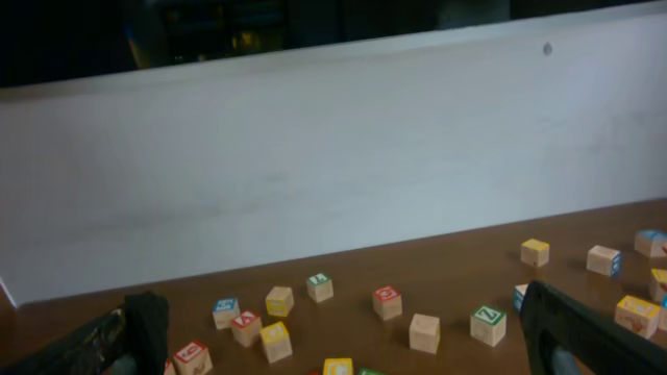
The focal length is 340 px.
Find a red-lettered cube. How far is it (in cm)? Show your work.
Pixel: (246, 323)
Edges: (236, 338), (259, 316)
Size in the image = √((259 - 236)² + (338 - 316)²) = 32 px
Real size ≈ 4.2 cm
Distance = focal length × real size / size in the image = 340 × 4.2 / 32 = 44.6 cm
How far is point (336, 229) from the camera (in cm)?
66.0
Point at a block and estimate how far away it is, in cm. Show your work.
Pixel: (487, 318)
Edges: (470, 318), (505, 332)
Size in the image = √((505 - 470)² + (332 - 318)²) = 38 px
Real size ≈ 4.3 cm
Distance = focal length × real size / size in the image = 340 × 4.3 / 38 = 38.5 cm
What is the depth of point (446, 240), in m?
0.667
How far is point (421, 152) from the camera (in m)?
0.639
